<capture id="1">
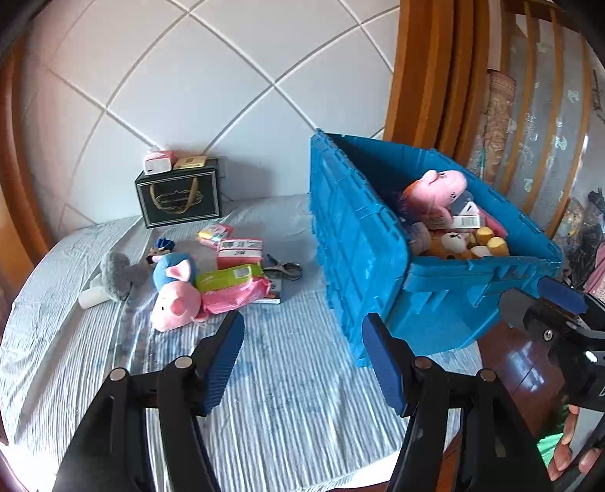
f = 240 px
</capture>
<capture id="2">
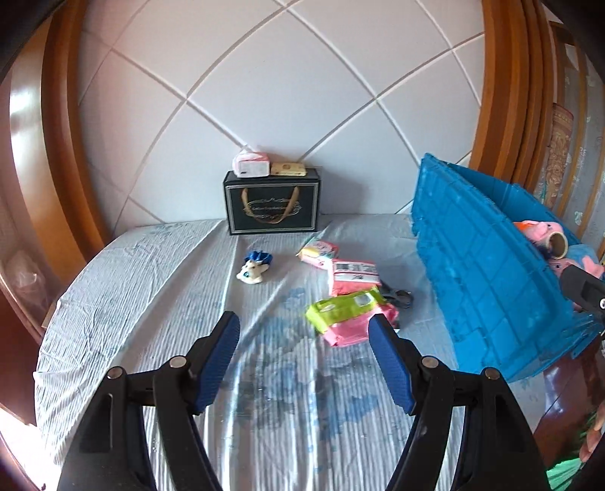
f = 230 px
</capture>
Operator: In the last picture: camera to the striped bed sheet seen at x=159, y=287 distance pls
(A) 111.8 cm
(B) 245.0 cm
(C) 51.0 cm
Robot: (C)
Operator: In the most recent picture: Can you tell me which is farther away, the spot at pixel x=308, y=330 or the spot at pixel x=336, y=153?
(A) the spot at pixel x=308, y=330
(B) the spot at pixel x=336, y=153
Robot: (B)
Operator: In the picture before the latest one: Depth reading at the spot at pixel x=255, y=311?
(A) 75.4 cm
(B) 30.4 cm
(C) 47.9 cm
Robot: (C)
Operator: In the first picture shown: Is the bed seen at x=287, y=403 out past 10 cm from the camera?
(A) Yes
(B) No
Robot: (A)
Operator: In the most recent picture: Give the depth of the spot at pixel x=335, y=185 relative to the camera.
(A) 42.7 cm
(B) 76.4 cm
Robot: (B)
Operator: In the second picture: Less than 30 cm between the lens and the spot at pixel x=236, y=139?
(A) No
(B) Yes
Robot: (A)
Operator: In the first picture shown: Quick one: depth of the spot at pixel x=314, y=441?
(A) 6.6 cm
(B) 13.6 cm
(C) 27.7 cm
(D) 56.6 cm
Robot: (C)
